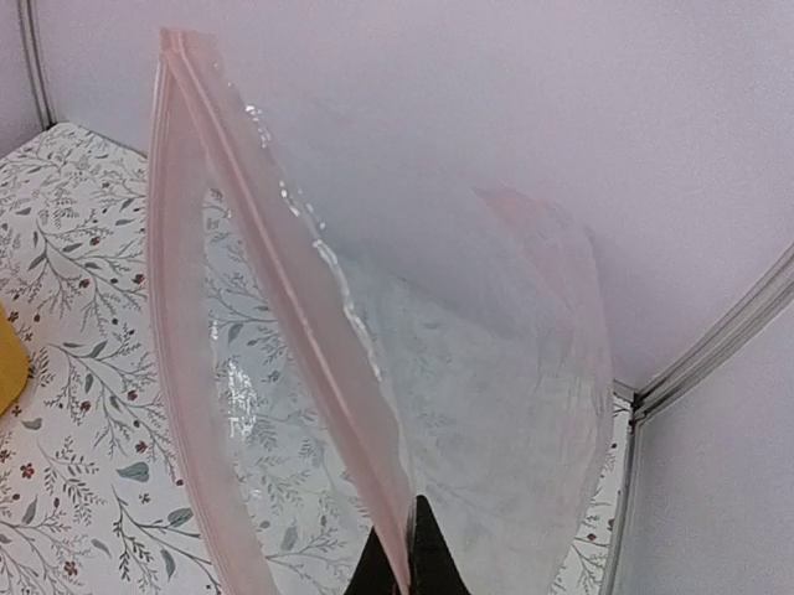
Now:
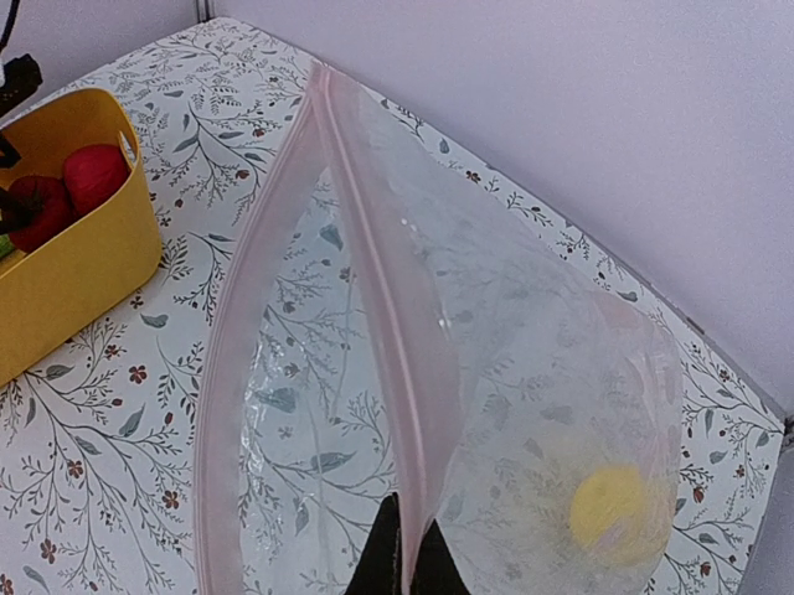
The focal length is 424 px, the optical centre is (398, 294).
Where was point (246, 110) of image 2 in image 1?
[83, 221]
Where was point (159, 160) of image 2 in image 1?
[17, 280]
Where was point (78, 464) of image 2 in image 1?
out of view
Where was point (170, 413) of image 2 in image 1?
[57, 498]
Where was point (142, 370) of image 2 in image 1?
[29, 466]
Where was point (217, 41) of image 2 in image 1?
[58, 150]
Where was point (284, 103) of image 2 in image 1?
[115, 208]
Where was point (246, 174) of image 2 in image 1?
[87, 283]
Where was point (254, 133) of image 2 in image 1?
[91, 242]
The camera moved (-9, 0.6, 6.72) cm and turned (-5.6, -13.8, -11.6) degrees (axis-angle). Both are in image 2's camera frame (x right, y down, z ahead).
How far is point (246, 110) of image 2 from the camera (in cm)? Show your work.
In image 1: (83, 221)
Lens distortion: too large to triangulate
Depth ≈ 47.7 cm
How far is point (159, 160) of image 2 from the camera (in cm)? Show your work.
In image 1: (17, 280)
Lens distortion: too large to triangulate
Depth ≈ 41.5 cm
